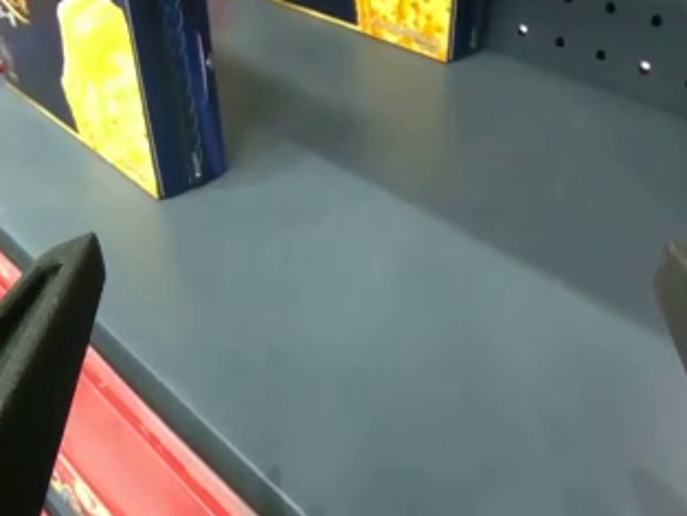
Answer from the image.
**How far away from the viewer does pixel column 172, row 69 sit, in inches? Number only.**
12.1

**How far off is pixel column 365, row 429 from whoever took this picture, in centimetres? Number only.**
22.8

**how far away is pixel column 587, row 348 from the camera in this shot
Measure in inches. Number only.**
9.9

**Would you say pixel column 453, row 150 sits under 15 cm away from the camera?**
no

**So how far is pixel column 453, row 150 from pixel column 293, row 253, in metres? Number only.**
0.107

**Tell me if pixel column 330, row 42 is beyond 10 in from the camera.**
yes

